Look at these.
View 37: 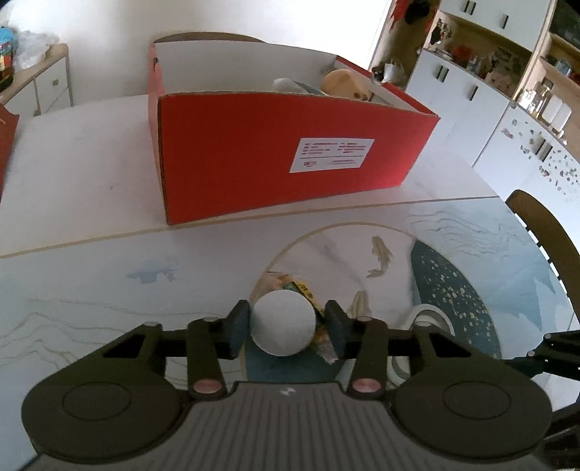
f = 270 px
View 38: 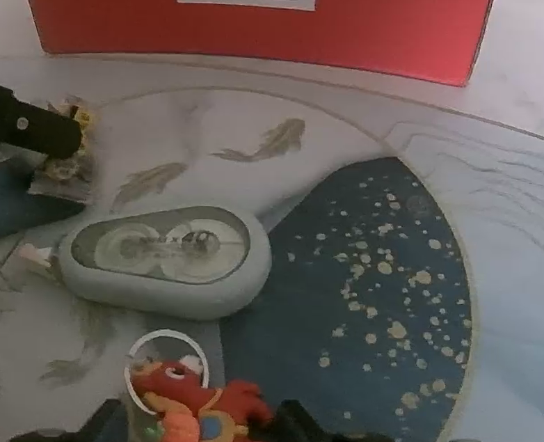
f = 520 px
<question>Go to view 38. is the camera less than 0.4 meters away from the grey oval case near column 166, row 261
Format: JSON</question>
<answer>{"answer": true}</answer>
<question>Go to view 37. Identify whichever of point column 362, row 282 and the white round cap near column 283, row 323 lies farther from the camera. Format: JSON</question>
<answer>{"answer": "point column 362, row 282"}</answer>
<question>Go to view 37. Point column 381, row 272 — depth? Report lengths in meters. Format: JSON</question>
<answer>{"answer_m": 0.219}</answer>
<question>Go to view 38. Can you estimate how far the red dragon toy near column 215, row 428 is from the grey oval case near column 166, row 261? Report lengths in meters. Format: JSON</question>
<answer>{"answer_m": 0.071}</answer>
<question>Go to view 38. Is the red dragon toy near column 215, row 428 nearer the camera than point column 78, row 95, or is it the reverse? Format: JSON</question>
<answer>{"answer": "red dragon toy near column 215, row 428"}</answer>
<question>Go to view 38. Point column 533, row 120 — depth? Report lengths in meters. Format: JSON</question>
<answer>{"answer_m": 0.286}</answer>
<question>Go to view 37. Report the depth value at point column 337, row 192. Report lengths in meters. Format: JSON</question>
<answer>{"answer_m": 0.269}</answer>
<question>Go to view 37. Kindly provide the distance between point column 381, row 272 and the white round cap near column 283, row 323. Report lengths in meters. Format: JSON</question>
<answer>{"answer_m": 0.118}</answer>
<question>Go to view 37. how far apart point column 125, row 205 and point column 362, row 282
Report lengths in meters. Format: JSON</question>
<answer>{"answer_m": 0.210}</answer>
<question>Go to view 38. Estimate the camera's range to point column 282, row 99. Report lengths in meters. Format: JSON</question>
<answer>{"answer_m": 0.280}</answer>
